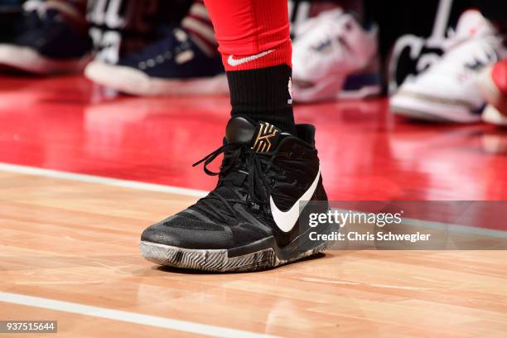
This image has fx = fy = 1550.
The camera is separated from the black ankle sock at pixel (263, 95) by 2.05 metres.
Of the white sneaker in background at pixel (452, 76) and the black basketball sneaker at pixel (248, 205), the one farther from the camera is the white sneaker in background.
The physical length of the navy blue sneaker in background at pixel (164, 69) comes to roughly 0.34 metres.
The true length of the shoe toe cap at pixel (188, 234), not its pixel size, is 0.11 metres.
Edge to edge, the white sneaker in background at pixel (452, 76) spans 0.14 metres.
